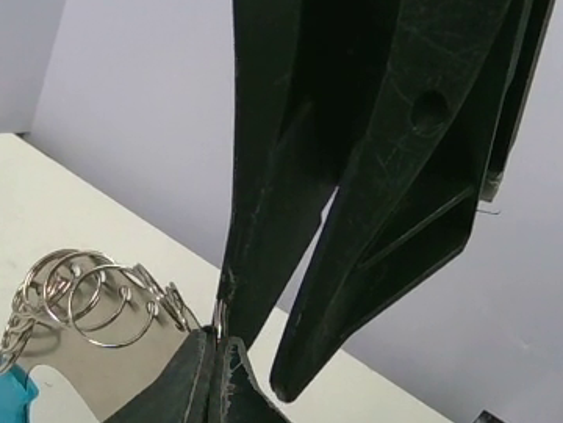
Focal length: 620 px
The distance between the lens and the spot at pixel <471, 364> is 28.6 inches.
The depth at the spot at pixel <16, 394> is 7.0 inches.
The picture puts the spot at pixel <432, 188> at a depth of 6.9 inches.
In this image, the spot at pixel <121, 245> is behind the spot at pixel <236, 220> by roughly 21.6 inches.
